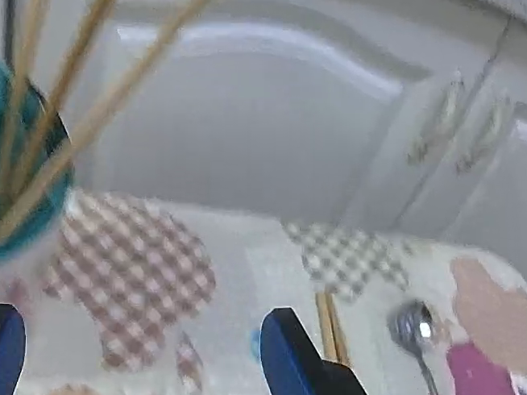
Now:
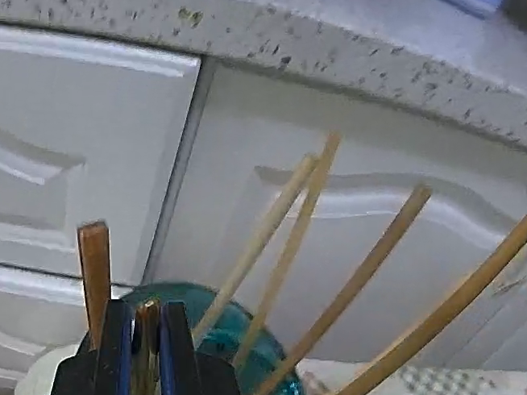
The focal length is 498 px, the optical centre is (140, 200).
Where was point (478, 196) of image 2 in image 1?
[348, 29]
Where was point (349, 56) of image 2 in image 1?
out of view
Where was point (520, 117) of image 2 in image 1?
out of view
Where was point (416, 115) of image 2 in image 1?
out of view
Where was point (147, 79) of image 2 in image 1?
out of view
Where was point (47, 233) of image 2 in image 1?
out of view
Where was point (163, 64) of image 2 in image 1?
out of view
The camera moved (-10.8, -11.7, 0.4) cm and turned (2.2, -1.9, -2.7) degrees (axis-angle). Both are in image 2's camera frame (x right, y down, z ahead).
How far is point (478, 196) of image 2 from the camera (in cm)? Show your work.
Match in image 1: (348, 29)
Lens distortion: too large to triangulate
Estimated depth ~ 36.7 cm
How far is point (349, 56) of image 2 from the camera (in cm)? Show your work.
Match in image 1: out of view, so can't triangulate
Estimated depth ~ 27.7 cm
